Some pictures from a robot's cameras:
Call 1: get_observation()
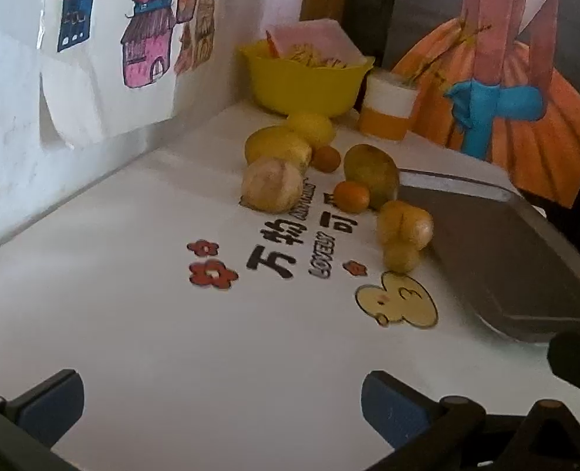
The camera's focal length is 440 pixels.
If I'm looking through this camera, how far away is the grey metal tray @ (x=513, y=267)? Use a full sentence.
The depth at the grey metal tray @ (x=513, y=267) is 36.6 cm.
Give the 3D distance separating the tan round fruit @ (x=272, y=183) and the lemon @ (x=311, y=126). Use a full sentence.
A string stretched from the tan round fruit @ (x=272, y=183) to the lemon @ (x=311, y=126) would measure 17.6 cm.
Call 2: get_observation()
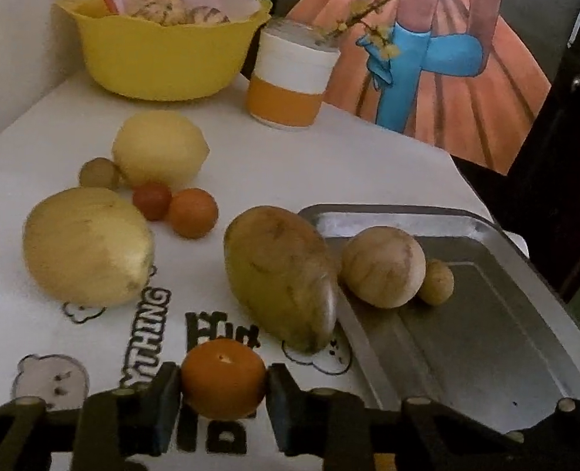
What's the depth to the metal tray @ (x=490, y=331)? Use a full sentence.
The distance from the camera to the metal tray @ (x=490, y=331) is 26.2 cm.
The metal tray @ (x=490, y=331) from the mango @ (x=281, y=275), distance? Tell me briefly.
Straight-line distance, the metal tray @ (x=490, y=331) to the mango @ (x=281, y=275): 16.2 cm.
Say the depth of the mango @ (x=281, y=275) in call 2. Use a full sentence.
Looking through the camera, the mango @ (x=281, y=275) in call 2 is about 18.8 cm away.
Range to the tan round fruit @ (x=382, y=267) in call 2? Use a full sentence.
The distance between the lens and the tan round fruit @ (x=382, y=267) in call 2 is 23.5 cm.
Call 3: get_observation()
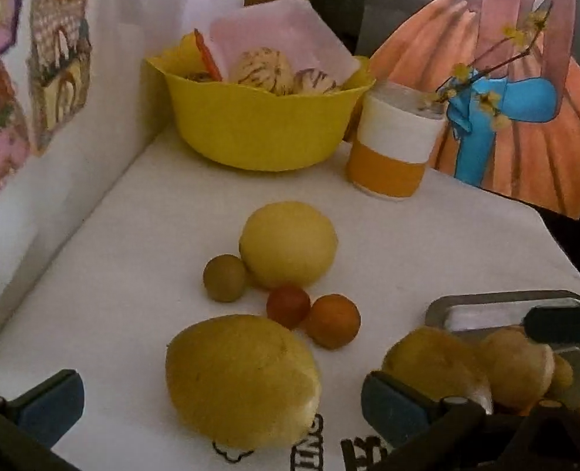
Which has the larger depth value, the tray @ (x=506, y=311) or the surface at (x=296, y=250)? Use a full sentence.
Given the tray @ (x=506, y=311) and the surface at (x=296, y=250), the farther one from the lens is the tray @ (x=506, y=311).
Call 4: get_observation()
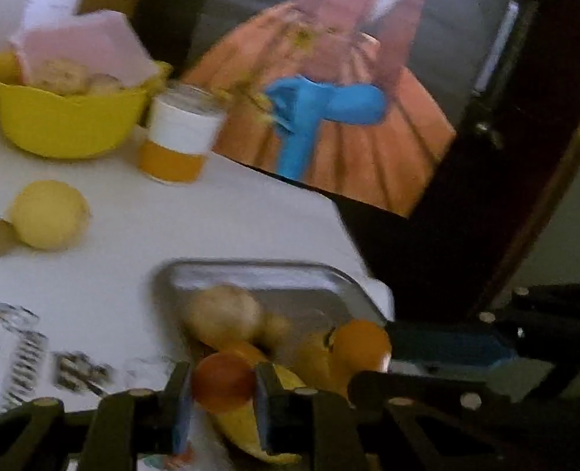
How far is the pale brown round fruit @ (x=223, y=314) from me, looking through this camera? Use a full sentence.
The distance from the camera to the pale brown round fruit @ (x=223, y=314) is 27.9 cm.
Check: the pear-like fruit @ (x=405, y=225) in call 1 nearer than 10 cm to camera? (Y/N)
N
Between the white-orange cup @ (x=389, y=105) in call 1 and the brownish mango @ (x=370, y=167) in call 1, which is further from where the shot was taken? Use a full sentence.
Between the brownish mango @ (x=370, y=167) in call 1 and the white-orange cup @ (x=389, y=105) in call 1, the object deeper in the scene is the white-orange cup.
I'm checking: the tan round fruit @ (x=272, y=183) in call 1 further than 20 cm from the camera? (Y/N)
Y
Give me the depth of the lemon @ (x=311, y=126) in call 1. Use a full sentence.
Looking through the camera, the lemon @ (x=311, y=126) in call 1 is about 48.7 cm away.
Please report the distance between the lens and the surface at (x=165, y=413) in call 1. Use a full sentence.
Along the camera's viewing axis, the surface at (x=165, y=413) in call 1 is 16.6 cm out.
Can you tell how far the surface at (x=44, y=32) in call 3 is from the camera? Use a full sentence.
The depth at the surface at (x=44, y=32) in call 3 is 16.6 cm.
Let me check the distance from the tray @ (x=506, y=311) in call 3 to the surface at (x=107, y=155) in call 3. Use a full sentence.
A straight line from the tray @ (x=506, y=311) in call 3 to the surface at (x=107, y=155) in call 3 would be 31.8 cm long.
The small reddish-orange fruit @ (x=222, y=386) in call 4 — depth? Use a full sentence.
From the lens, the small reddish-orange fruit @ (x=222, y=386) in call 4 is about 14.1 cm away.
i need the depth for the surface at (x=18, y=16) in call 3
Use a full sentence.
The camera sees the surface at (x=18, y=16) in call 3 at a depth of 13.8 cm.
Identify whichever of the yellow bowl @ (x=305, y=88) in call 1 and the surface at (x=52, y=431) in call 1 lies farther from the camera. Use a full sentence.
In terms of distance to the camera, between the yellow bowl @ (x=305, y=88) in call 1 and the surface at (x=52, y=431) in call 1 the larger belongs to the yellow bowl @ (x=305, y=88) in call 1.
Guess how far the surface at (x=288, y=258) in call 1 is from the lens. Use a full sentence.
The camera sees the surface at (x=288, y=258) in call 1 at a depth of 29.7 cm.
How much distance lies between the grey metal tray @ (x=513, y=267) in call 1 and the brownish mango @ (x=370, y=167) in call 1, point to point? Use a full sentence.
The actual distance between the grey metal tray @ (x=513, y=267) in call 1 and the brownish mango @ (x=370, y=167) in call 1 is close to 16.3 cm.
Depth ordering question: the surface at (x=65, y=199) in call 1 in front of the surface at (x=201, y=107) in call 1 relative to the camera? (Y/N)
Y
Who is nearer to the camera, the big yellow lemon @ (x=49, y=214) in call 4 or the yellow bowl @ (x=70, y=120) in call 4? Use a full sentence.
Between the yellow bowl @ (x=70, y=120) in call 4 and the big yellow lemon @ (x=49, y=214) in call 4, the nearer to the camera turns out to be the big yellow lemon.
